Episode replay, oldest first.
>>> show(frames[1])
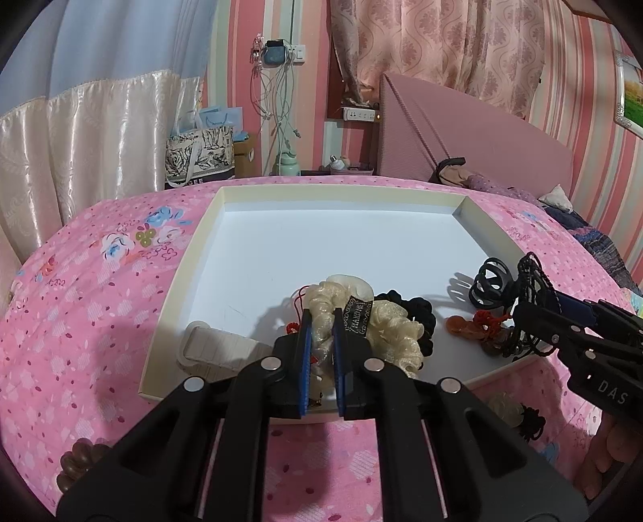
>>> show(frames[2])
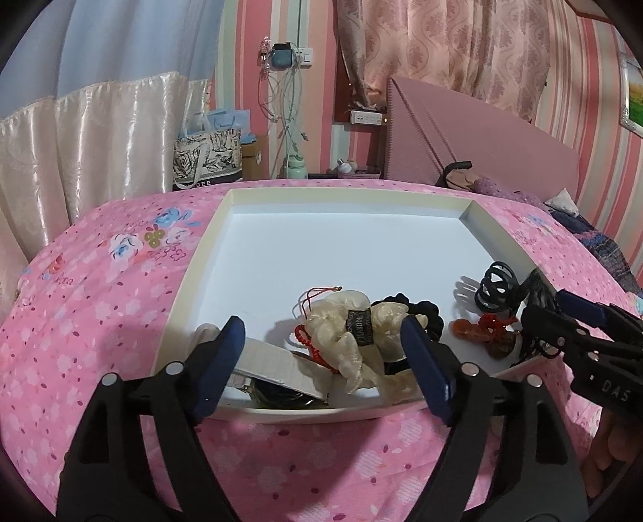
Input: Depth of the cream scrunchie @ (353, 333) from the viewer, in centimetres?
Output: roughly 13.0 cm
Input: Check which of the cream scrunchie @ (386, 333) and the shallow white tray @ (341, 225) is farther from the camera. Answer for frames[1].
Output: the shallow white tray
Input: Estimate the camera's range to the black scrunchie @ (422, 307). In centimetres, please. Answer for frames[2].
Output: roughly 15.6 cm
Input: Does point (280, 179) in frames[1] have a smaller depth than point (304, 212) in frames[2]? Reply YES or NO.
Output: NO
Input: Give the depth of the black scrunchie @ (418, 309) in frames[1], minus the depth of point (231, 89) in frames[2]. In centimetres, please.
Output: -67.9 cm
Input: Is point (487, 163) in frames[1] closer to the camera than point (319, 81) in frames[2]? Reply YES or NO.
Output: NO
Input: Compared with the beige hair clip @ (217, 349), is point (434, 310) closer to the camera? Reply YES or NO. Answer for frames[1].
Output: NO
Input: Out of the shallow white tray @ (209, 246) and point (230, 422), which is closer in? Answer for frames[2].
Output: point (230, 422)
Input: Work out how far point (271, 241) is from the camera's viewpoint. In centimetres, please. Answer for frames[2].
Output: roughly 24.4 cm
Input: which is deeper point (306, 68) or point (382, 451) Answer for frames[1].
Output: point (306, 68)
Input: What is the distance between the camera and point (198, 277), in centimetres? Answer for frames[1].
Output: roughly 18.8 cm
